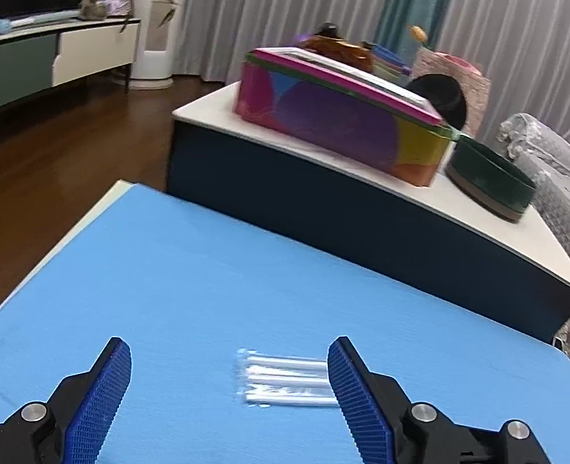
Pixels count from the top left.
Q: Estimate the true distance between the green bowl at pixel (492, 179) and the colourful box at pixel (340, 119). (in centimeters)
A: 22.1 cm
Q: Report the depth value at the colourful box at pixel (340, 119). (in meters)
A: 0.360 m
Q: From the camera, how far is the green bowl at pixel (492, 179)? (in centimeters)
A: 40.0 cm
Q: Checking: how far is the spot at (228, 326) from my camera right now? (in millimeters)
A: 277 mm
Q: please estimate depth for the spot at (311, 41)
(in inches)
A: 17.6 in
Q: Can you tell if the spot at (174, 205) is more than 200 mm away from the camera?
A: Yes
